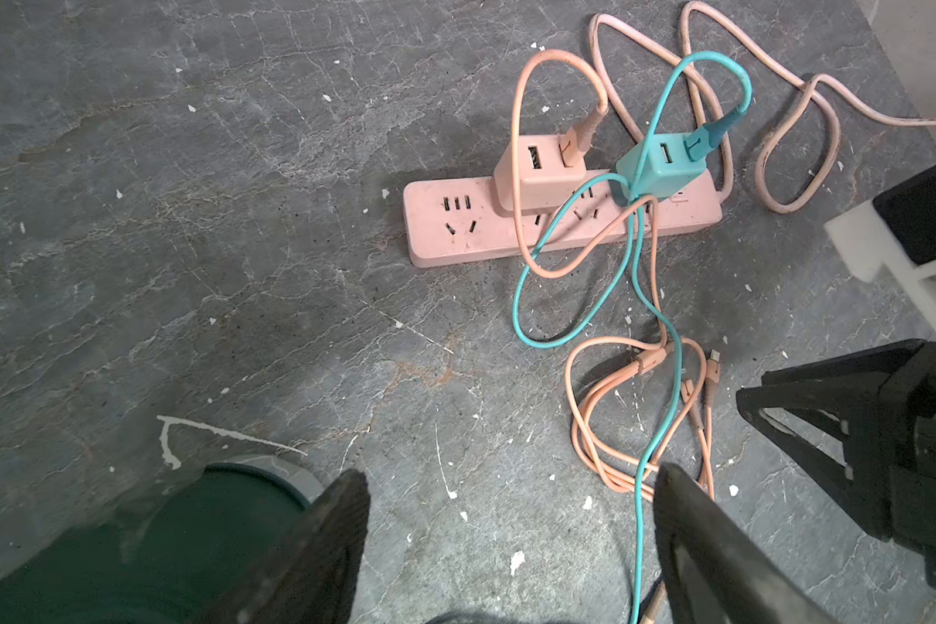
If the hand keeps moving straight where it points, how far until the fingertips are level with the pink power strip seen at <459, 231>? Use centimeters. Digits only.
15.2

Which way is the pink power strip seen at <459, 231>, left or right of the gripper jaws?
left

